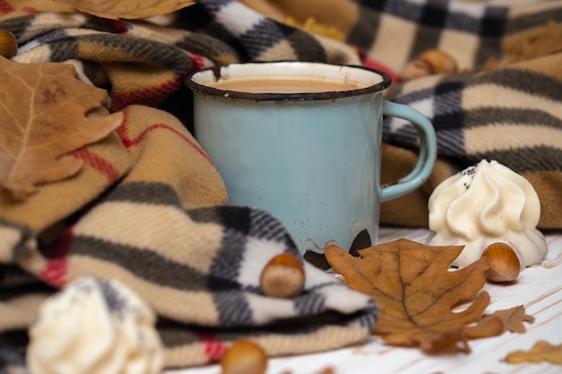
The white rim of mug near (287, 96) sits 45.7 centimeters from the camera.
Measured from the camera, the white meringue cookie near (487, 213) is 48.4 centimeters away.
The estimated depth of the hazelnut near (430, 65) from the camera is 62.0 centimeters.
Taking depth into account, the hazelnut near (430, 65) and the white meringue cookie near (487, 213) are 15.5 centimeters apart.
